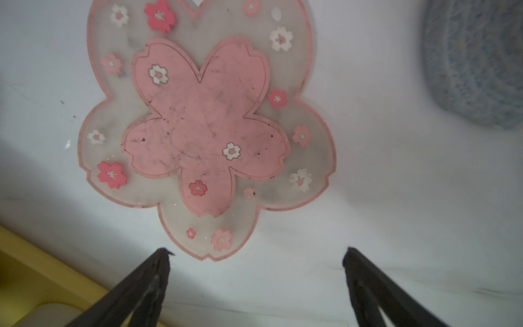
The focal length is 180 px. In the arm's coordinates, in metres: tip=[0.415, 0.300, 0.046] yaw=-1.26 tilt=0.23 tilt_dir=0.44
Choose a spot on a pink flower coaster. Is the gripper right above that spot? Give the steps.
Pink flower coaster: at (215, 148)
Going straight down, the gripper lands at: (254, 223)
Gap right in the image ≈ -0.024 m
Gap up in the image ≈ 0.050 m
Image right, in the arm's axes = (cos(yaw), sin(yaw)) = (cos(-1.26), sin(-1.26)) = (0.306, -0.952)
Image up, in the arm's axes = (-sin(yaw), cos(yaw)) = (0.952, 0.306)
Move = gap right × image right + gap up × image up = -0.024 × (0.306, -0.952) + 0.050 × (0.952, 0.306) = (0.040, 0.038) m
Goal = tip + move = (0.415, 0.300) + (0.040, 0.038) = (0.455, 0.338) m
Length of the move = √(0.040² + 0.038²) = 0.055 m
Lined up (within 0.02 m)? 0.055 ≥ 0.02, so no
